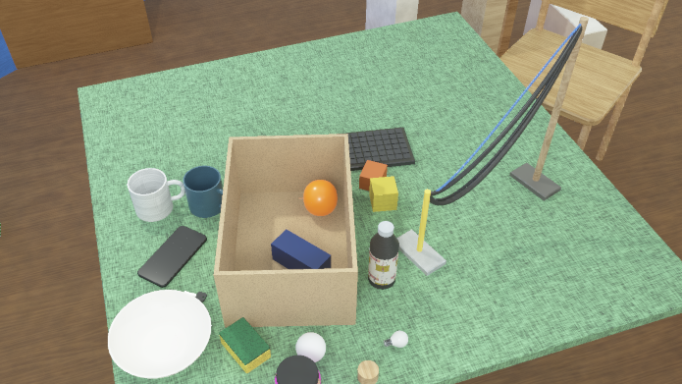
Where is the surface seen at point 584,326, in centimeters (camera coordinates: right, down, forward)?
(47.4, 26.3, 132.9)

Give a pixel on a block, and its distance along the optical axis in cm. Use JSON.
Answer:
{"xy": [298, 252], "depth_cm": 138.2}

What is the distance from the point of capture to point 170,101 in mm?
1827

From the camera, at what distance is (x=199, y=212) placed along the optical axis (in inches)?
59.58

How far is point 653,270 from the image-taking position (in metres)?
1.428

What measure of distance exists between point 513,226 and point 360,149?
0.410 metres

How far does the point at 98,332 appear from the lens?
7.262 feet

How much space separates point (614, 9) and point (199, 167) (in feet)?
5.517

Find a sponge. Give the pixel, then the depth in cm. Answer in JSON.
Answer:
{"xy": [244, 345], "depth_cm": 124.8}

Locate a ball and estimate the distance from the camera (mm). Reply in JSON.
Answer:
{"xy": [311, 346], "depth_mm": 1229}

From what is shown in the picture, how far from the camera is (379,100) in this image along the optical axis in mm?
1830

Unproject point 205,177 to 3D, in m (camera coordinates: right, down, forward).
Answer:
(-0.314, -0.034, 1.546)

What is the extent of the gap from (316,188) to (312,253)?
167mm

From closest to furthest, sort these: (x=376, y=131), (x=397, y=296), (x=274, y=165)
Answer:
(x=397, y=296) < (x=274, y=165) < (x=376, y=131)

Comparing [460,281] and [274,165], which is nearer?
[460,281]

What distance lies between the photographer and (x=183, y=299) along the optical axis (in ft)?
4.346

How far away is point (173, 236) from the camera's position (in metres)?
1.474

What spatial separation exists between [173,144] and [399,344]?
803 mm

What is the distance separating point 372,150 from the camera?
1.662m

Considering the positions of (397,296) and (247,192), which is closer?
(397,296)
